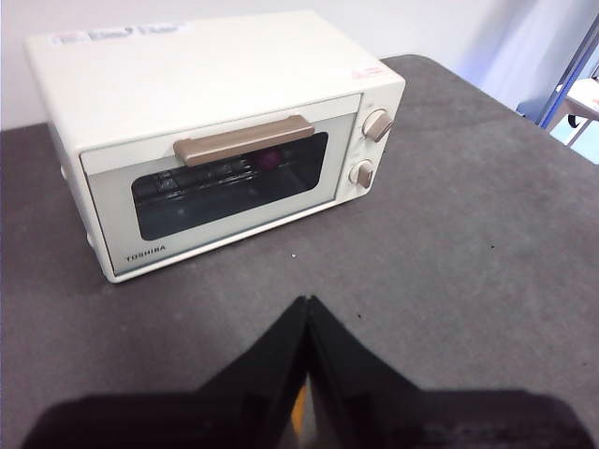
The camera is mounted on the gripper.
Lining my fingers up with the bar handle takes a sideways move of 8.2cm to the left.
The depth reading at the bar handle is 37.8cm.
